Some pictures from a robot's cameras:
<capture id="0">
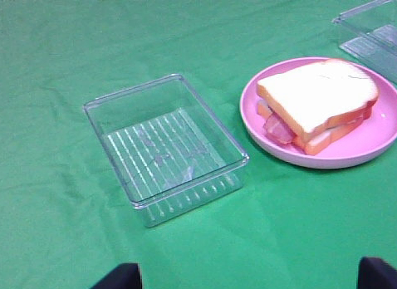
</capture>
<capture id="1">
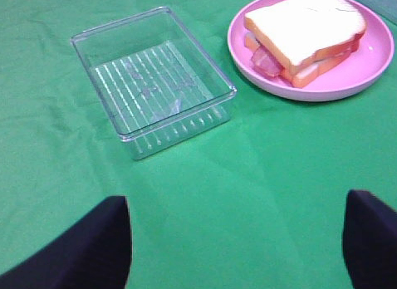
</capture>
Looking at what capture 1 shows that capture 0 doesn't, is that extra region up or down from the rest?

Down.

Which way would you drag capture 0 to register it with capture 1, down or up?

Up.

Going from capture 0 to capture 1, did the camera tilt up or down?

Down.

